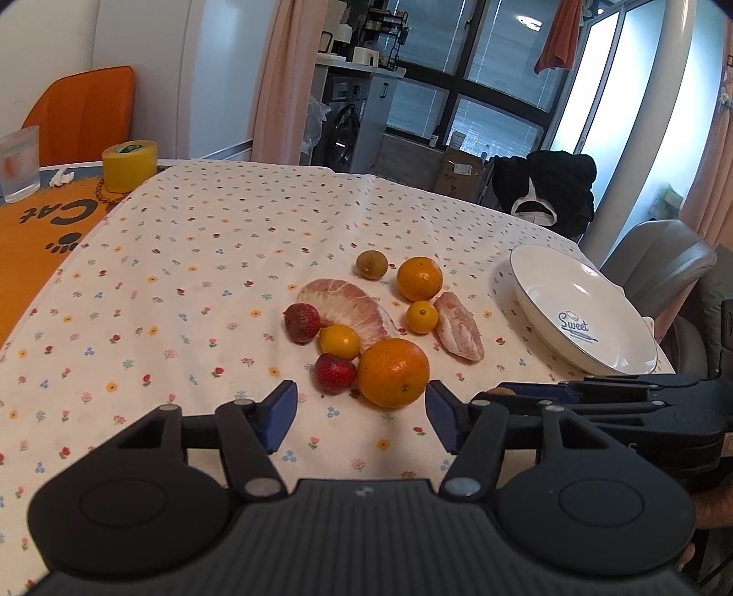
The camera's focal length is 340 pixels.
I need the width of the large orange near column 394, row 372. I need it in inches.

Looks like 1.7 inches.

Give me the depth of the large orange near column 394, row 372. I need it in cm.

About 18.9 centimetres.

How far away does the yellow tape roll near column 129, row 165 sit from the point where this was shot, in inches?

The yellow tape roll near column 129, row 165 sits about 12.9 inches away.

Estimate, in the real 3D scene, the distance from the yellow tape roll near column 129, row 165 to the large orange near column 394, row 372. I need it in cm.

40.4 centimetres

